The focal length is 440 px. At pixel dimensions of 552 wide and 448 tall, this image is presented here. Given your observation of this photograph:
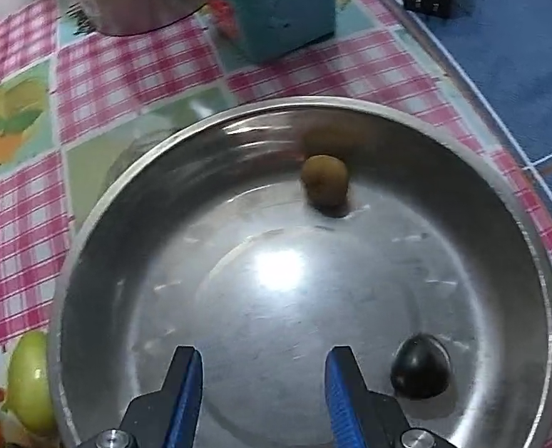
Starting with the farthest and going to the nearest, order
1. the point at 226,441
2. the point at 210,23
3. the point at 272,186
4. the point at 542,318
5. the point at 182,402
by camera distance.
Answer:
the point at 210,23 → the point at 272,186 → the point at 226,441 → the point at 542,318 → the point at 182,402

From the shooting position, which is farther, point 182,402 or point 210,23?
point 210,23

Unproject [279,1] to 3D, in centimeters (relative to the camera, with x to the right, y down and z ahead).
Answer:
(0.3, -13.5, 24.0)

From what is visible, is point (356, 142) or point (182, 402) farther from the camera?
point (356, 142)

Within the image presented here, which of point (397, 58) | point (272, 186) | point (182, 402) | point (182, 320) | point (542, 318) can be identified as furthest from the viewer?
point (397, 58)

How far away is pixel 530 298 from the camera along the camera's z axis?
0.560ft

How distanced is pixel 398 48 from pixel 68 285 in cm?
25.3

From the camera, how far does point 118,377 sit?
19.7 centimetres

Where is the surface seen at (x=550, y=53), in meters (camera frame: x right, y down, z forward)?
(0.208, -0.131, 0.266)

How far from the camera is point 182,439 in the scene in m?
0.08

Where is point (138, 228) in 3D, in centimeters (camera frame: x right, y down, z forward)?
(-7.2, 0.2, 22.1)

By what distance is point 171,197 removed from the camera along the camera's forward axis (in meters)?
0.23

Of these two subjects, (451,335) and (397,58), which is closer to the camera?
(451,335)

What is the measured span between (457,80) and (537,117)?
5.9 centimetres

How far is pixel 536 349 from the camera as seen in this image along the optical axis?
0.526 feet

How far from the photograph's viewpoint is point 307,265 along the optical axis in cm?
21.9

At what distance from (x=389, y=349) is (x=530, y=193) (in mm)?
123

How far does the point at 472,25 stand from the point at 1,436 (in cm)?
40.8

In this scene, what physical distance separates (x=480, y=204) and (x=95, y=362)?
0.662ft

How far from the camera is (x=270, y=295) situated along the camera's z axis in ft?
0.70

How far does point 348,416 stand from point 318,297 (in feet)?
0.40

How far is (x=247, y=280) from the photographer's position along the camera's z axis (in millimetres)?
219

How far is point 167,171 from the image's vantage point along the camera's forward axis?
22.4 centimetres
